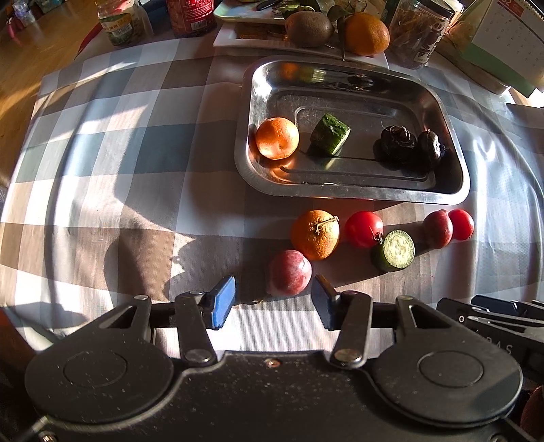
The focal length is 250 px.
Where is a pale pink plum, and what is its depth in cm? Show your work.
Position in the image: (289, 272)
Edge pixels: (287, 296), (293, 249)
Span in the image = √((293 - 287)² + (296 - 249)²) = 47 px
Real span ≈ 3.7 cm
Depth = focal length · real span / span in the image = 250 · 3.7 / 47 = 19.7 cm
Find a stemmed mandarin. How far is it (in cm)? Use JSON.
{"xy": [314, 234], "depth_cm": 19.9}
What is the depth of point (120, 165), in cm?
24.4
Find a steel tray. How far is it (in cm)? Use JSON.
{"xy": [456, 190], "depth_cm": 22.2}
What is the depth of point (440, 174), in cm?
24.9
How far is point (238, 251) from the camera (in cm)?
22.2
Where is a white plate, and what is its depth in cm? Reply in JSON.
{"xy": [306, 51], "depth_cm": 27.8}
